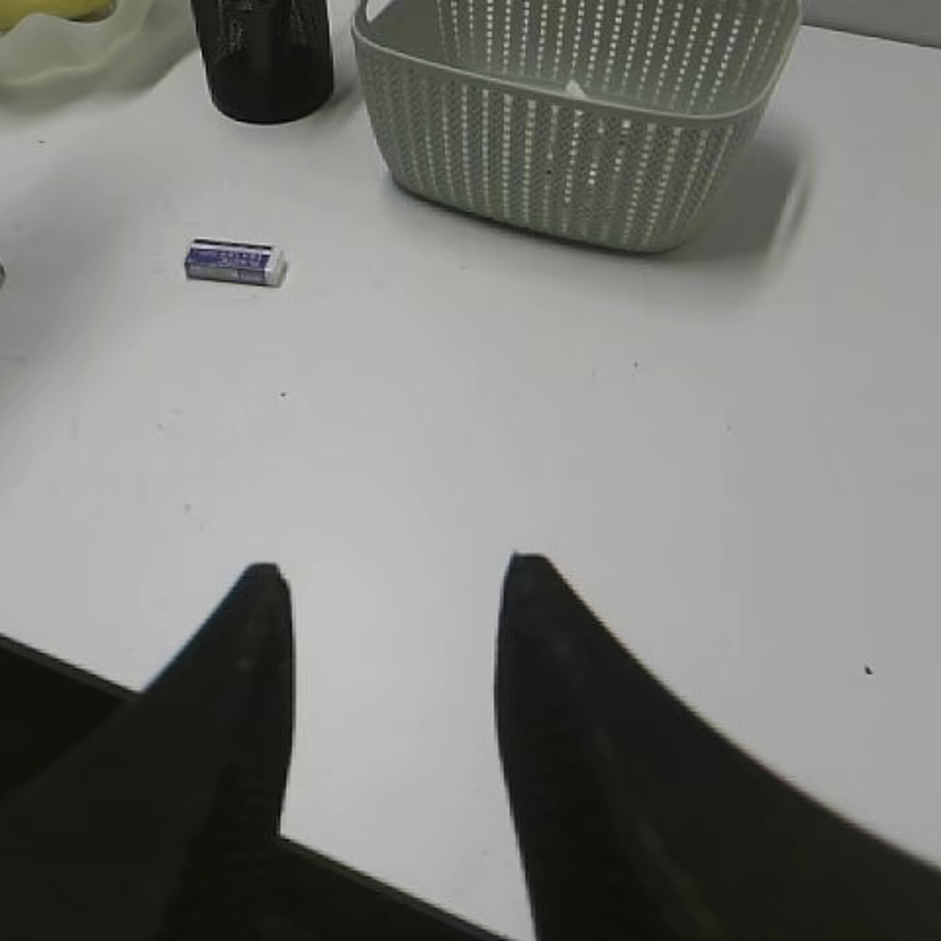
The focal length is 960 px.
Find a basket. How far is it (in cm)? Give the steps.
Position in the image: (593, 122)
Edge pixels: (373, 126), (755, 126)
Span in pixels = 755 - 373 = 382 px
Physical span ~ 18.7 cm
Depth = focal length * physical span / span in pixels = 960 * 18.7 / 382 = 47.0 cm
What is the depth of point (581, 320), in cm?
46.8
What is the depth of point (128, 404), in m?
0.442
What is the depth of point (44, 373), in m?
0.457
